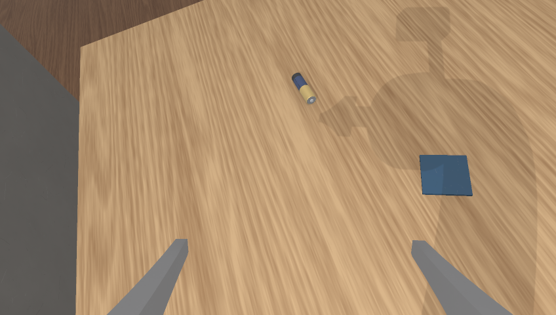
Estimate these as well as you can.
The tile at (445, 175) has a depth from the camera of 0.382 meters.
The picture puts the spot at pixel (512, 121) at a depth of 0.403 meters.
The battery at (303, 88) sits 0.472 meters from the camera.
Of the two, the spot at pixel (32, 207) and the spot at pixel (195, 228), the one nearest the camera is the spot at pixel (195, 228).
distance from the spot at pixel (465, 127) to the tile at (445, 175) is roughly 0.071 meters
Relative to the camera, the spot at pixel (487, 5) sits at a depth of 0.505 meters.
